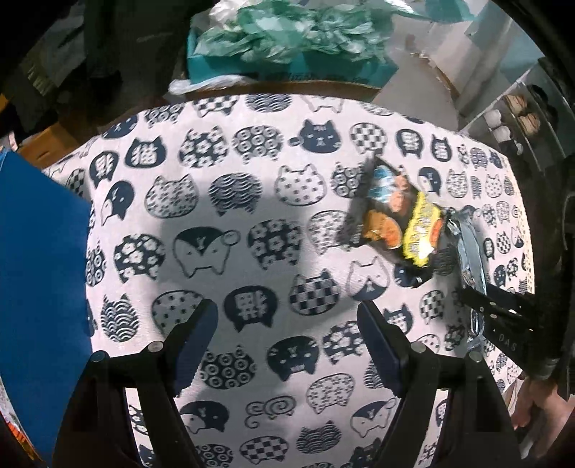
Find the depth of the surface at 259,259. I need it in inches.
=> 6.4 in
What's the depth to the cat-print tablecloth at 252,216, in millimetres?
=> 165 mm
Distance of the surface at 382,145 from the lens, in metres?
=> 0.190 m
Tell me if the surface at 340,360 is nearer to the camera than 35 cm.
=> yes
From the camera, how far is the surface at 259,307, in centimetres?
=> 15.5 cm
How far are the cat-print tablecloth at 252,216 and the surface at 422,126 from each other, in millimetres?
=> 218 mm
